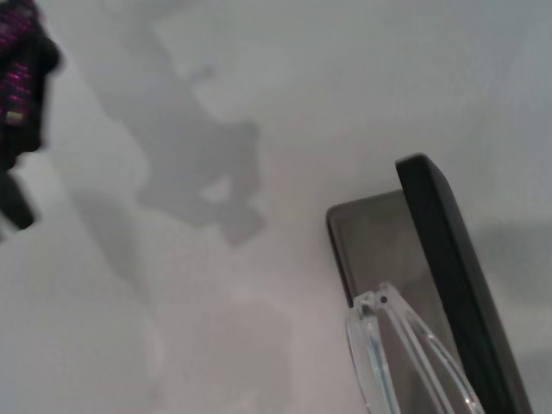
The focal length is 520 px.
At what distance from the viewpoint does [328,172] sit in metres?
0.364

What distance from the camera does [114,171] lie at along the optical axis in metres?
0.371

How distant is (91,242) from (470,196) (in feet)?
0.845

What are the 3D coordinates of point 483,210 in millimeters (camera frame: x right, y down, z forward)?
(135, 1, 353)

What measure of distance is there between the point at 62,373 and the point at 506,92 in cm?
35.6

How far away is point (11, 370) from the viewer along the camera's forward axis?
329mm

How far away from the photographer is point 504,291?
1.098 ft

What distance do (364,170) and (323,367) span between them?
135mm

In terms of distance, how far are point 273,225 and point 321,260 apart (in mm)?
40

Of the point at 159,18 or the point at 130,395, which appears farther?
the point at 159,18

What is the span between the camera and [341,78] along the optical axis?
390 millimetres

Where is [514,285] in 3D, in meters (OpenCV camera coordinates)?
(0.148, 0.049, 0.336)

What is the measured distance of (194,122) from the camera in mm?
381

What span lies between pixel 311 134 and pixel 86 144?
0.535 feet

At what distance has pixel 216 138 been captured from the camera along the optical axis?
0.376 metres

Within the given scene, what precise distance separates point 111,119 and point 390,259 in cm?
22.3

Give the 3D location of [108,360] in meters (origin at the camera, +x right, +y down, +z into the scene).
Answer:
(-0.108, 0.094, 0.328)

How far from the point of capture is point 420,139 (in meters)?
0.371

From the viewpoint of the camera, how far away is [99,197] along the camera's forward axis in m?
0.366
